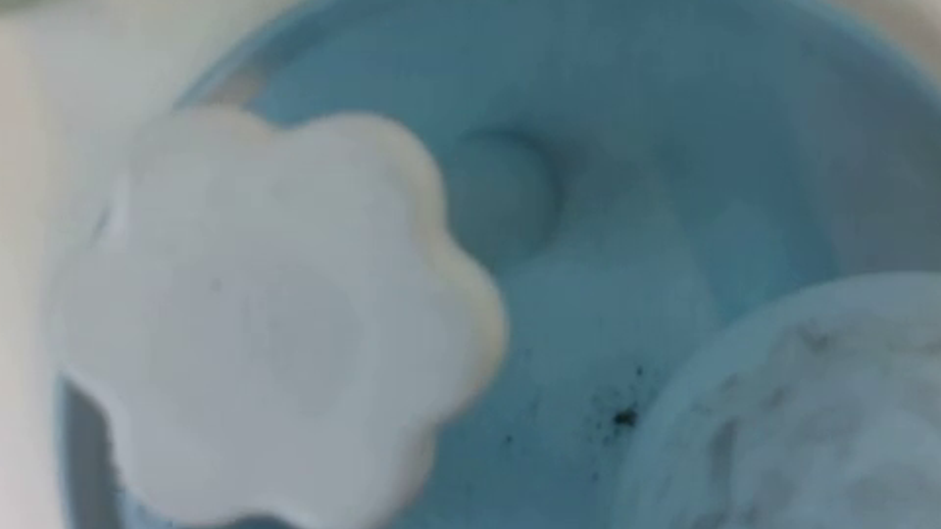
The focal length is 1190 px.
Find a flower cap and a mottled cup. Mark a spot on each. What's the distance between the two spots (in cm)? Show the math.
Flower cap: pixel (275, 328), depth ≈ 8.6 cm
Mottled cup: pixel (871, 514), depth ≈ 9.0 cm
Difference across the image ≈ 4.6 cm
Depth difference = 9.0 − 8.6 = 0.4 cm
Total distance = √(difference across the image² + depth difference²) = √(4.6² + 0.4²) = 4.6 cm
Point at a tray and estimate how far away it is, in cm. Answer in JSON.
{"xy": [675, 63], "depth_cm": 20.9}
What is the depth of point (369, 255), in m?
0.09
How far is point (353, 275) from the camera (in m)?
0.09
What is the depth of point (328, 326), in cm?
8.6
